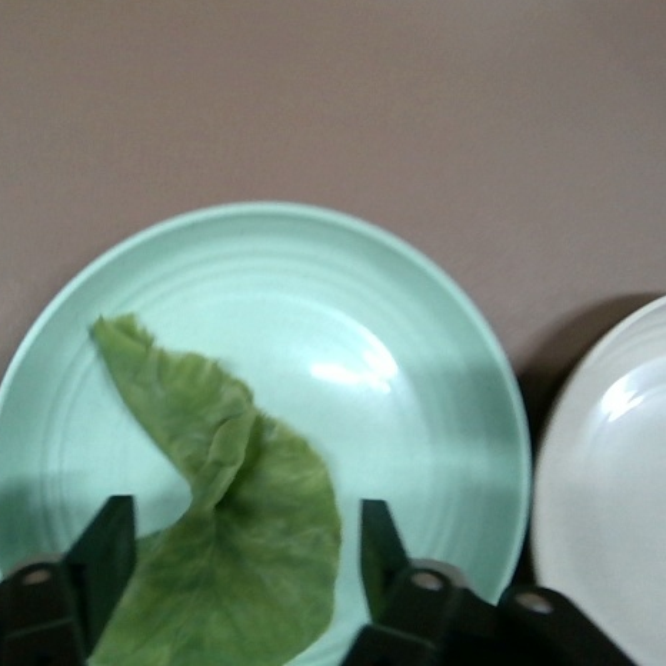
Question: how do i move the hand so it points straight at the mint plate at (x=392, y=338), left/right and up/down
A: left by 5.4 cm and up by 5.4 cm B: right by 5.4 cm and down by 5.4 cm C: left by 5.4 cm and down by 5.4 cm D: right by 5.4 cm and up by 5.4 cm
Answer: D

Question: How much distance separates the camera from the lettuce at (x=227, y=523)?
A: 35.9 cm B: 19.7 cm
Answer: B

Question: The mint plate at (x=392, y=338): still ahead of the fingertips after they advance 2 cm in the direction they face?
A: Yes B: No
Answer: A

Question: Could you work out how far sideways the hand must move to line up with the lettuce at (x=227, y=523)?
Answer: Left by 0.9 cm

